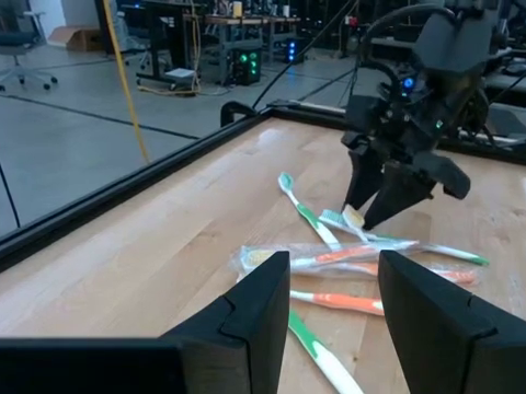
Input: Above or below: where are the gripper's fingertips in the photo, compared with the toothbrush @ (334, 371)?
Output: above
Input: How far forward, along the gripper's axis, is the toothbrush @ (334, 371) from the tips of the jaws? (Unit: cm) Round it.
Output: 9 cm
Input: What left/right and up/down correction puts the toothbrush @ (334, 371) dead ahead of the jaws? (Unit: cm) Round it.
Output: 1 cm to the right and 13 cm down
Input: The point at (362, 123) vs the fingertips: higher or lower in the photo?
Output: higher
